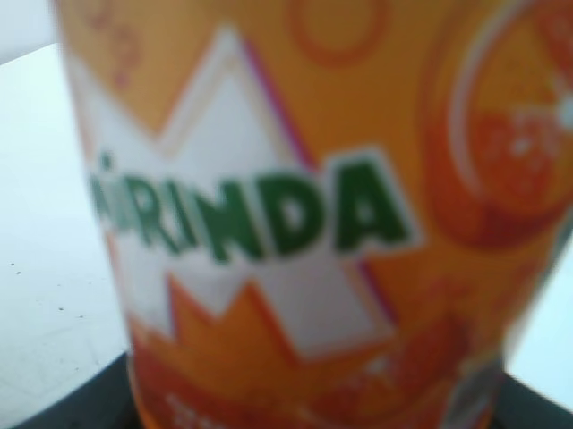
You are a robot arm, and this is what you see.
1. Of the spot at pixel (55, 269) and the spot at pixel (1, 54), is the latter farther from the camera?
yes
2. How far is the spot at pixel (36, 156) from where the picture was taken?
about 345 millimetres
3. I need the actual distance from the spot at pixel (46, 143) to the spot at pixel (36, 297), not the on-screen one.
about 184 millimetres
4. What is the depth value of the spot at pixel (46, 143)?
about 365 millimetres
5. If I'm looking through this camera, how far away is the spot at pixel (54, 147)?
about 360 millimetres
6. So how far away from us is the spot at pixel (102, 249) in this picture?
about 259 millimetres
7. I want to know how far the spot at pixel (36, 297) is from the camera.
about 225 millimetres
